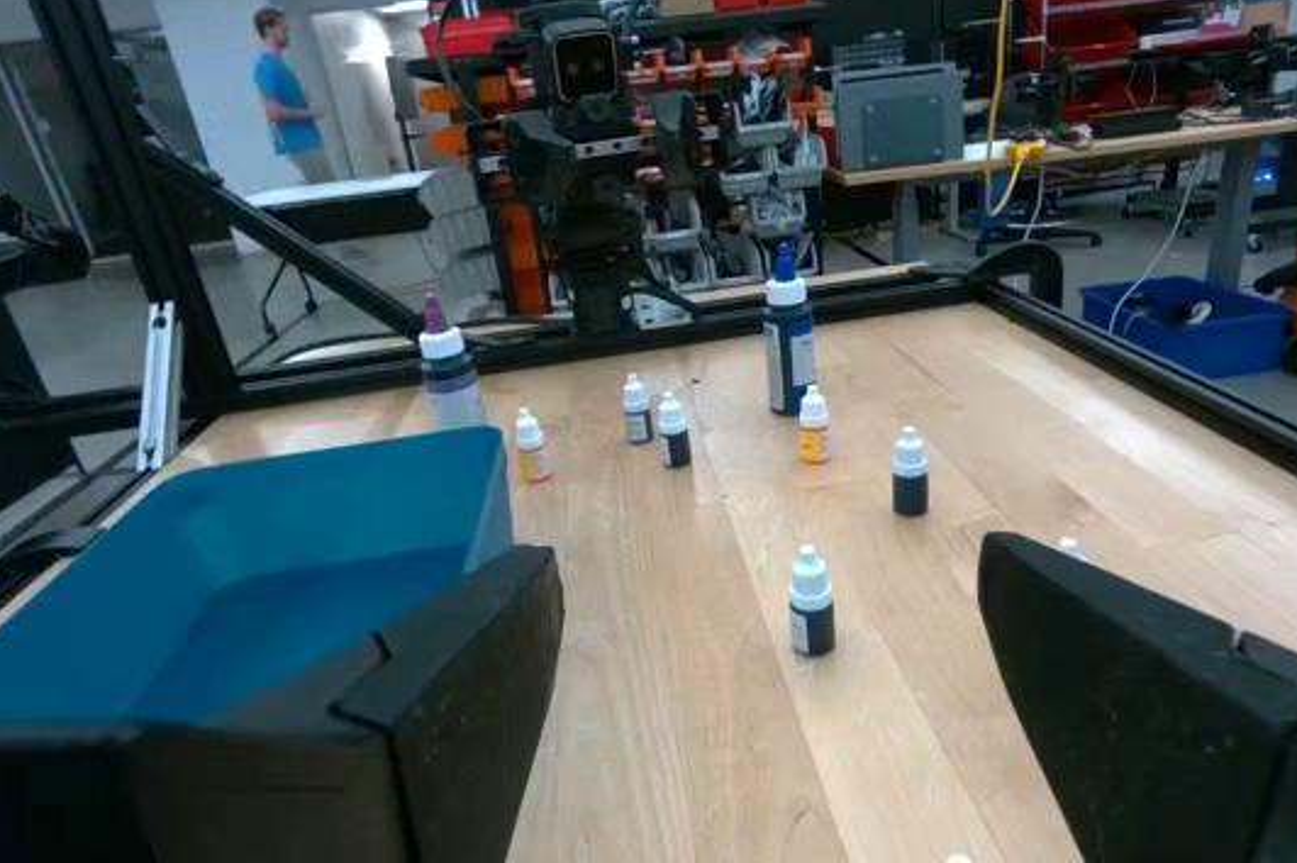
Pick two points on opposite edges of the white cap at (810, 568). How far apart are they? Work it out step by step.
Actual size ≈ 2.6 cm
Edge pixels: (810, 544), (810, 608)
Size in pixels = 608 - 544 = 64 px
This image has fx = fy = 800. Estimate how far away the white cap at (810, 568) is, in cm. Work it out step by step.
Distance = focal length · actual size / size in pixels = 800 · 2.6 / 64 = 32.5 cm
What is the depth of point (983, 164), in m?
2.23
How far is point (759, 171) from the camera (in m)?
2.20
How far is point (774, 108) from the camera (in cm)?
216.8
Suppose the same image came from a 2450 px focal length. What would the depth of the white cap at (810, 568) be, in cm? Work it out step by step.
Distance = focal length · actual size / size in pixels = 2450 · 2.6 / 64 = 99.5 cm
